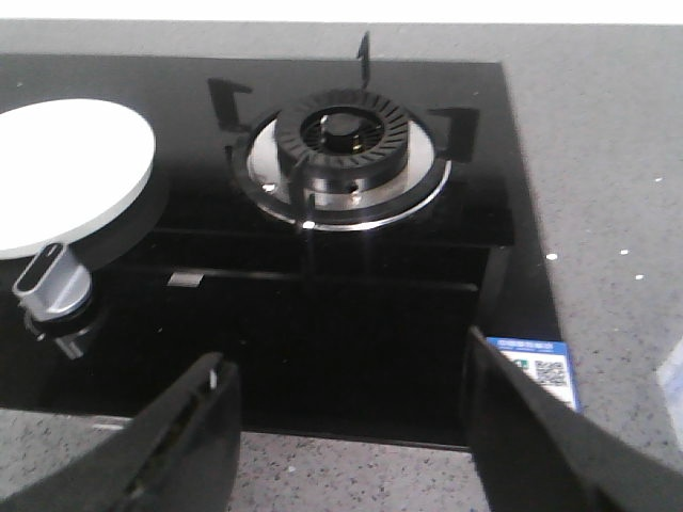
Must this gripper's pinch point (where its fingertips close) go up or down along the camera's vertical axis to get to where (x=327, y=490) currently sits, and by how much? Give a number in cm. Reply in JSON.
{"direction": "down", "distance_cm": 9.2}

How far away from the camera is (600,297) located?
34.0cm

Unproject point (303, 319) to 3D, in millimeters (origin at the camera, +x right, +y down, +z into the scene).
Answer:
(-22, 48, 330)

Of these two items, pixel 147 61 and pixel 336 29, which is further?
pixel 336 29

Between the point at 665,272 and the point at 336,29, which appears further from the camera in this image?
the point at 336,29

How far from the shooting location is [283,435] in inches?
11.27

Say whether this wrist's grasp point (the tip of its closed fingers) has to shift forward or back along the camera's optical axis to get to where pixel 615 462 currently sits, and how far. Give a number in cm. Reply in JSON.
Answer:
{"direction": "back", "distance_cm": 4.7}

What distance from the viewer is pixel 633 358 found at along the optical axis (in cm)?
31.0

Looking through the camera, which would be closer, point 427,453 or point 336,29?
point 427,453

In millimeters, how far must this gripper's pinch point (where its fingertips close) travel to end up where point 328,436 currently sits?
180

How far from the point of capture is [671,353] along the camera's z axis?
311 millimetres

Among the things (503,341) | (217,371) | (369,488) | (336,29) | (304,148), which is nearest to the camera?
(217,371)

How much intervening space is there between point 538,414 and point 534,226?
1.036ft

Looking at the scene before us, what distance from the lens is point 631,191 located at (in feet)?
1.331

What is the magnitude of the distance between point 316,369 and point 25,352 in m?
0.179

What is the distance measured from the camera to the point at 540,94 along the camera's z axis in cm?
50.1

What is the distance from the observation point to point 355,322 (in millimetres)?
327

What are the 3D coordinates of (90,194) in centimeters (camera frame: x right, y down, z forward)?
(-19.5, -3.8, 41.5)

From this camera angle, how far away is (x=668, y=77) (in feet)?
1.688

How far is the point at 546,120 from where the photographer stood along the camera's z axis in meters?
0.473

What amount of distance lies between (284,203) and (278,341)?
115mm

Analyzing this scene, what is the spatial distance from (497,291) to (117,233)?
0.271m

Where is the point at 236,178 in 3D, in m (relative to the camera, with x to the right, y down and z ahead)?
(-0.080, -0.051, 0.413)

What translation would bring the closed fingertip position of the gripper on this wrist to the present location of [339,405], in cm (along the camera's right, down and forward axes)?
(-0.2, 5.8, 17.5)

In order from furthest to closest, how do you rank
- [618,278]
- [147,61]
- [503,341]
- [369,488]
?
[147,61] → [618,278] → [503,341] → [369,488]

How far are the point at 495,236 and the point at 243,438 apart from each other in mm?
215

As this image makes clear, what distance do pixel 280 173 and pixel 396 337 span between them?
170 millimetres
